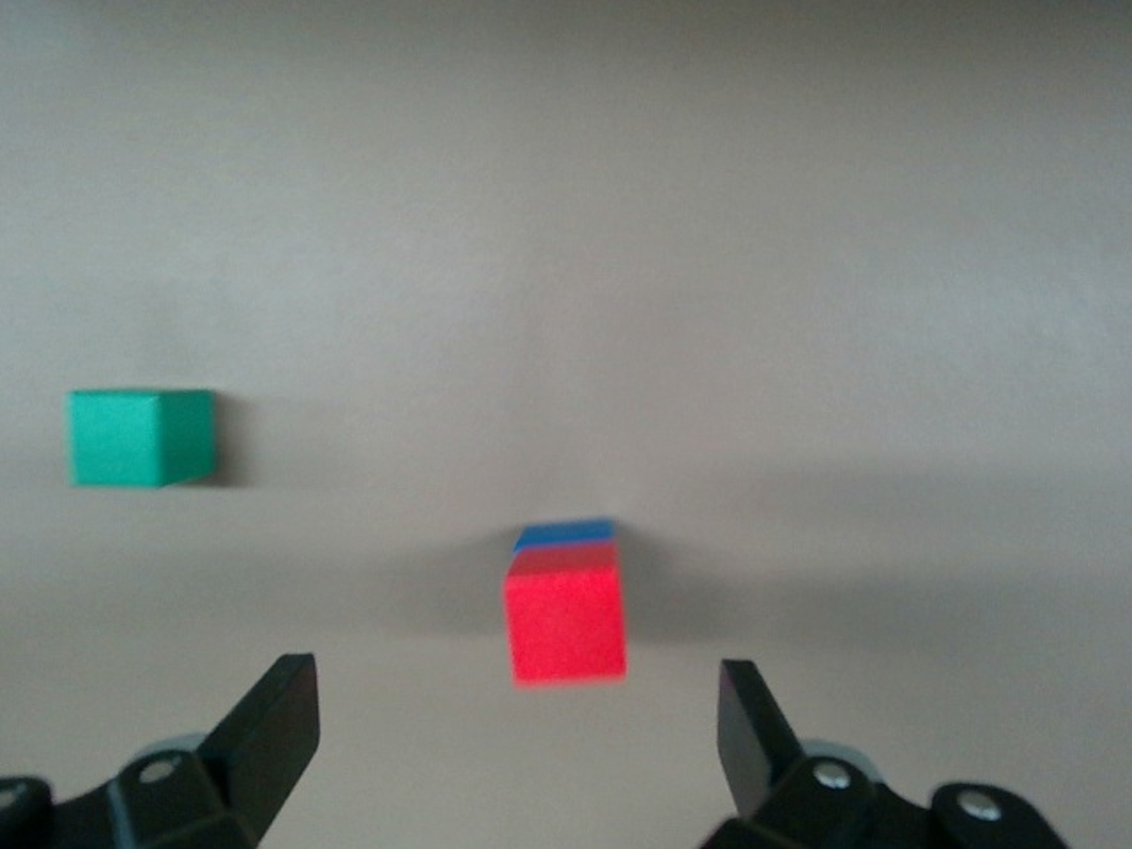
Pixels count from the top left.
Prompt: Does the red block located at (559,588) surpass 7 centimeters in width?
Response: no

Prompt: Give me the range from the camera to the red block located at (559,588).
Response: roughly 29.2 centimeters

Prompt: What distance separates the blue block located at (588,529) from the camera?
Response: roughly 36.4 centimeters

